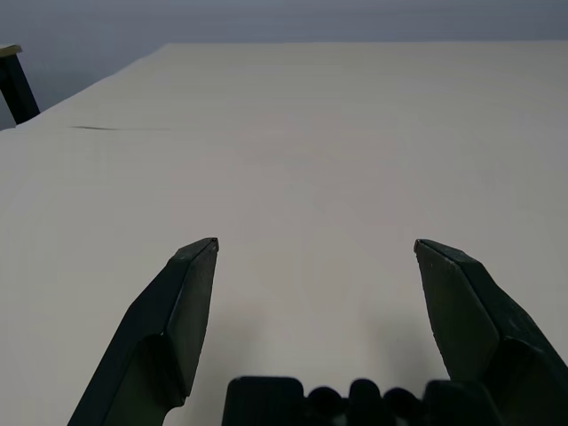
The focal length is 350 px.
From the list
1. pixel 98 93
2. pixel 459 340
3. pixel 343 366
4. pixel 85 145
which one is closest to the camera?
pixel 459 340

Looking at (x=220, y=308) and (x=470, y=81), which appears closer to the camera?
(x=220, y=308)

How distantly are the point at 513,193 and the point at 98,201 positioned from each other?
34.2 cm

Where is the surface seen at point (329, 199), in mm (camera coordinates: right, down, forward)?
(37, -14, 282)

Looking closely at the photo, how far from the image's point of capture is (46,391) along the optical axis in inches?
6.03

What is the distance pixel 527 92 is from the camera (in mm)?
523

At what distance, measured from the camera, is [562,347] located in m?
0.163

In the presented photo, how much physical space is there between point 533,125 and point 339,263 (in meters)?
0.355

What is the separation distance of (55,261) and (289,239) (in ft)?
0.508

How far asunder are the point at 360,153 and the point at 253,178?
117 mm

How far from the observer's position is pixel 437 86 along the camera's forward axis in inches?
22.15

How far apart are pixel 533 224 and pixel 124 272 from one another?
0.920 feet

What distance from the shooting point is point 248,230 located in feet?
0.821

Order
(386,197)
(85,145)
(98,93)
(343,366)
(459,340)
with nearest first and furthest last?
(459,340), (343,366), (386,197), (85,145), (98,93)

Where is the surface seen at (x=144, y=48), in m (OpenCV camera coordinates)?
(-0.415, -0.498, 1.027)

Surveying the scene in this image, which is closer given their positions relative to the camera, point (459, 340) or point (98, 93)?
point (459, 340)

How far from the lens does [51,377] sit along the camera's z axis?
0.159m

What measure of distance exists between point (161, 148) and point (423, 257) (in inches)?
13.00

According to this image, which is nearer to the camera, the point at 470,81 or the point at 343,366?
the point at 343,366

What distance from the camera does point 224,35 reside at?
94.9 centimetres

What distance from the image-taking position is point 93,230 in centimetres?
25.5

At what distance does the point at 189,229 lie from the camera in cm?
25.2

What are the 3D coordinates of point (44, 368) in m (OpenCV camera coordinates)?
(-0.112, 0.072, 0.163)
